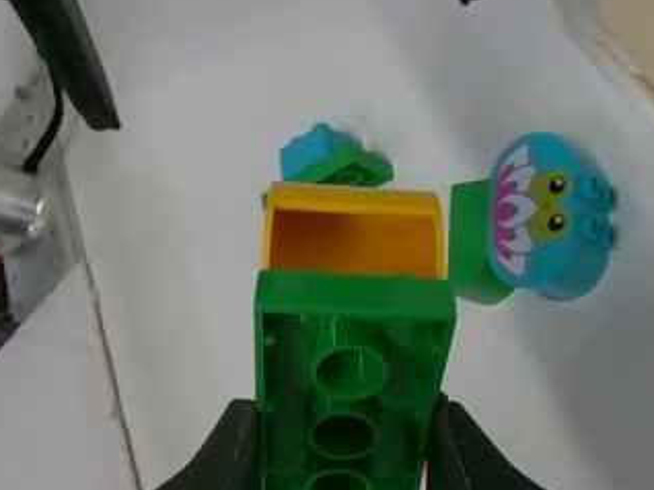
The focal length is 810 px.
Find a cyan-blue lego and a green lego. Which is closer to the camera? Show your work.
Cyan-blue lego: pixel (552, 198), depth ~ 31.3 cm
Green lego: pixel (352, 348), depth ~ 12.7 cm
Depths: 12.7 < 31.3
Closer to the camera: green lego
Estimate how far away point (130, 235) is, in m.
0.554
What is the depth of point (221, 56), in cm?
52.1
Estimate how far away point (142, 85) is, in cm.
57.7
